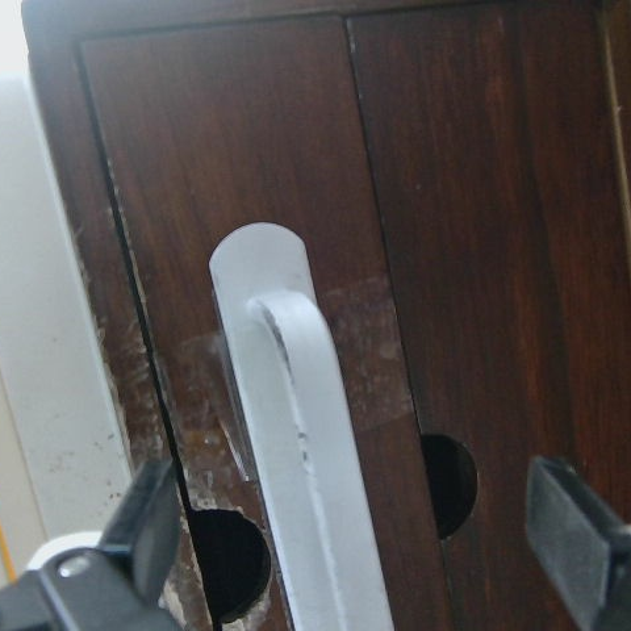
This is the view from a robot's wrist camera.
lateral correction for the long white bar handle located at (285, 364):
left
